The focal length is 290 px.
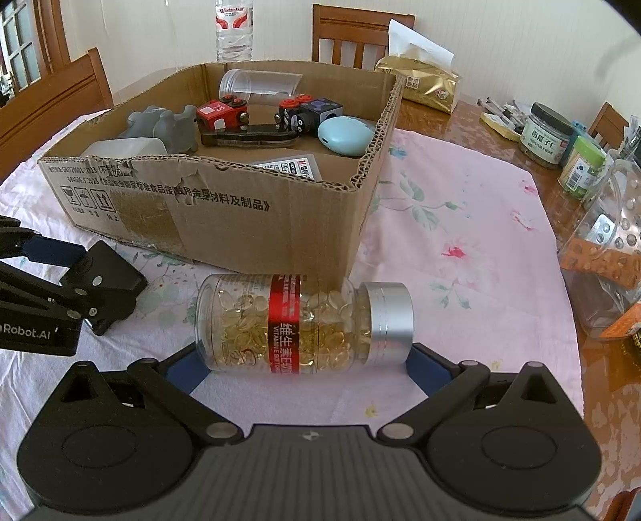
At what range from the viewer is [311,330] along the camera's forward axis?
0.12m

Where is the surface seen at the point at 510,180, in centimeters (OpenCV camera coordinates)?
(22.1, -10.5, 26.4)

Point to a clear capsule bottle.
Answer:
[297, 325]

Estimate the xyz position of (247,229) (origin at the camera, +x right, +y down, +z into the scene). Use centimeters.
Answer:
(-3.0, -2.2, 13.8)

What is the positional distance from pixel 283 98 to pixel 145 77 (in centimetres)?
56.0

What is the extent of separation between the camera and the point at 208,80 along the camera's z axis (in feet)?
1.01

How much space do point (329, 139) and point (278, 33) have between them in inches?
45.33

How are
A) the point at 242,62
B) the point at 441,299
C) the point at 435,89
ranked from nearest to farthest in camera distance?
1. the point at 441,299
2. the point at 242,62
3. the point at 435,89

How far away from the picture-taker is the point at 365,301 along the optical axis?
0.12 meters

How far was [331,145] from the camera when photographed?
9.13 inches

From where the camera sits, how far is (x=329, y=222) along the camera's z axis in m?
0.12

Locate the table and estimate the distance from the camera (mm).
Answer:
[473,225], 215 mm

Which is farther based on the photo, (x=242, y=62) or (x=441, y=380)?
(x=242, y=62)

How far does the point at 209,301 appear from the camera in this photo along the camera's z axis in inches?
4.42

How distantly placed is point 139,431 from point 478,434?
0.236 feet

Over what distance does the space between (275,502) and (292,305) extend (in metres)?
0.09

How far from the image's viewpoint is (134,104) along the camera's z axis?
0.23m

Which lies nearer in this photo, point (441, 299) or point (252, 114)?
point (441, 299)

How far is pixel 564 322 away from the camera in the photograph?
15.8 centimetres
